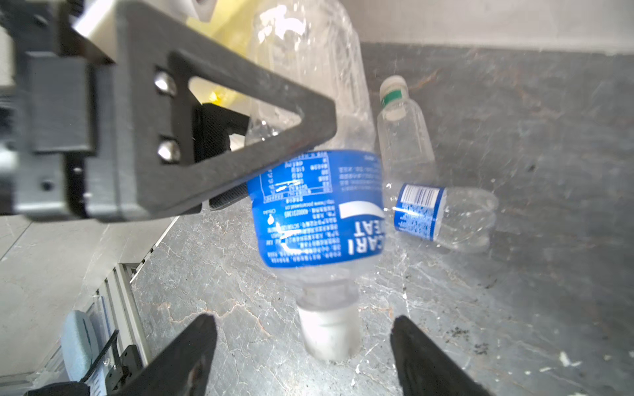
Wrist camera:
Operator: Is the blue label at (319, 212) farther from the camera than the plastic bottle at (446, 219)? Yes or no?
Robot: No.
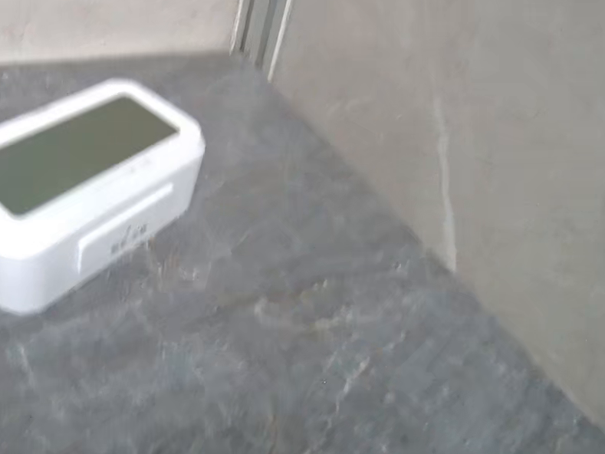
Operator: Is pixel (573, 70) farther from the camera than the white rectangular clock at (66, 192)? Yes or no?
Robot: Yes.
